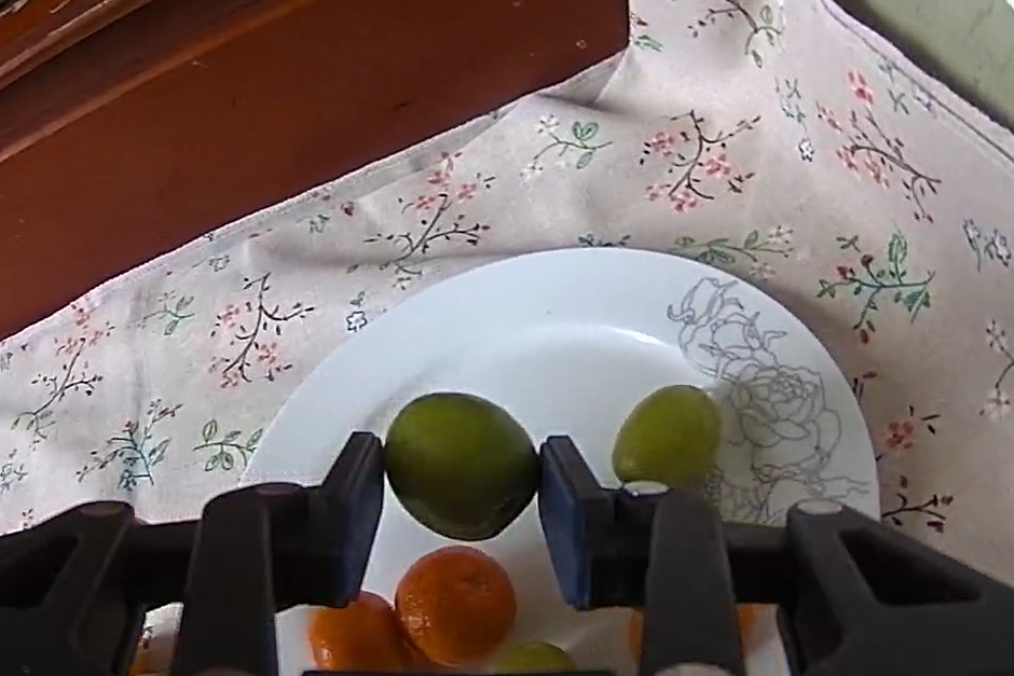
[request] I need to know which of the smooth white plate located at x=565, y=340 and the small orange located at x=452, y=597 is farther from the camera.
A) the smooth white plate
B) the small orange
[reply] A
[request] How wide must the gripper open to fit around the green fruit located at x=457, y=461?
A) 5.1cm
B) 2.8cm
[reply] B
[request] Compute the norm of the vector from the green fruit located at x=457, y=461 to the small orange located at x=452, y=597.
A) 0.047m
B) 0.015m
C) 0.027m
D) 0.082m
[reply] D
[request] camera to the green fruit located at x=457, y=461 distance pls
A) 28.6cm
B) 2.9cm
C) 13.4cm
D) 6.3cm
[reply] C
